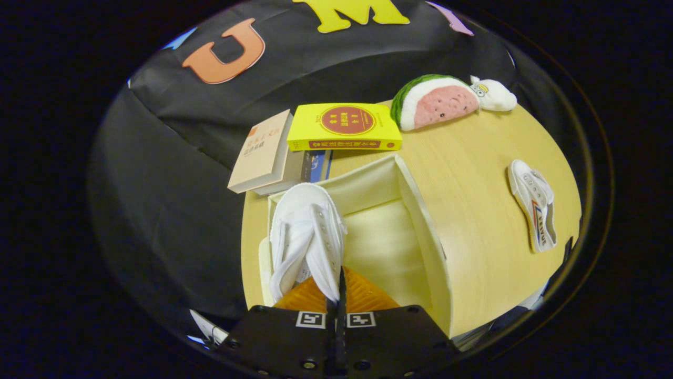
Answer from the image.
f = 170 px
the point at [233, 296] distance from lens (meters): 0.575
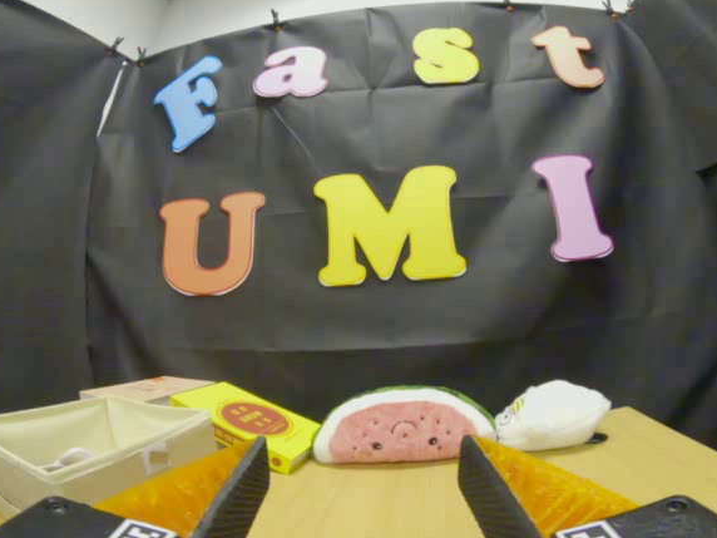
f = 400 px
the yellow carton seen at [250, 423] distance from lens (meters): 0.643
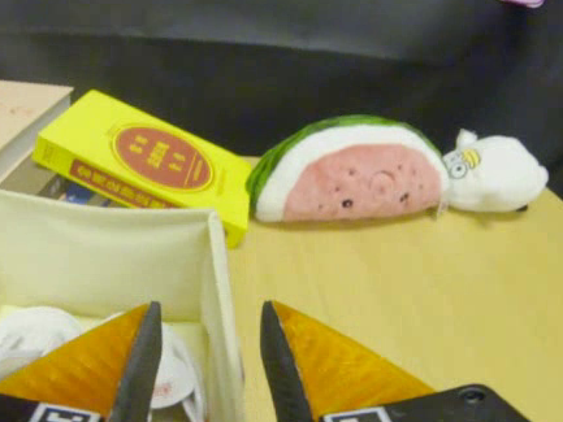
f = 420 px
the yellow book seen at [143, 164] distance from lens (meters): 0.461
